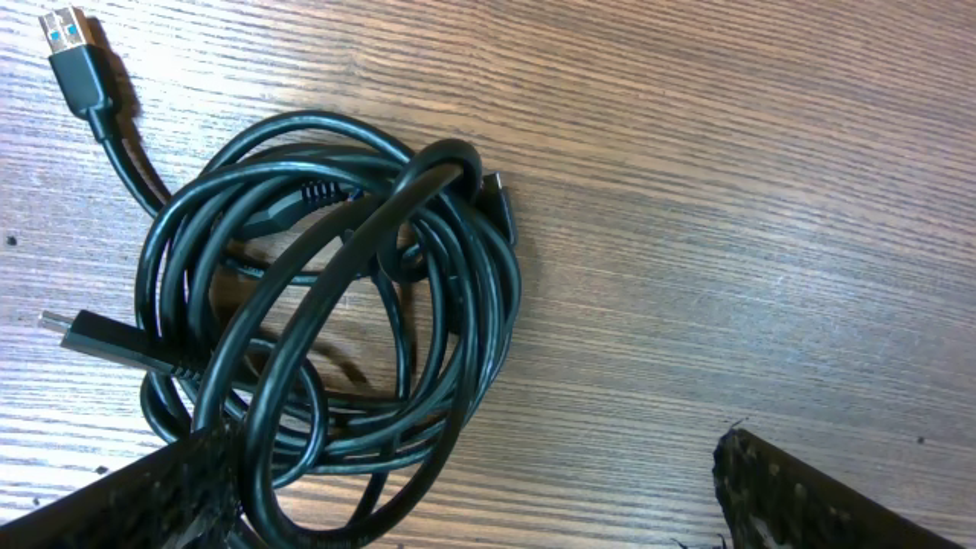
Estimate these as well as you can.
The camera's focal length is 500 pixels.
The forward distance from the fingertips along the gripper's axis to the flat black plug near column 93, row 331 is 0.052 m.
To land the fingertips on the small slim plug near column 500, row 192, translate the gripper 0.005 m right, 0.022 m up and 0.099 m forward.
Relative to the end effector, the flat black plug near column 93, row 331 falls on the left.
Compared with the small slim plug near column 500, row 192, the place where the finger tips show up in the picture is lower.
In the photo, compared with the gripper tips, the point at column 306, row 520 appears lower.
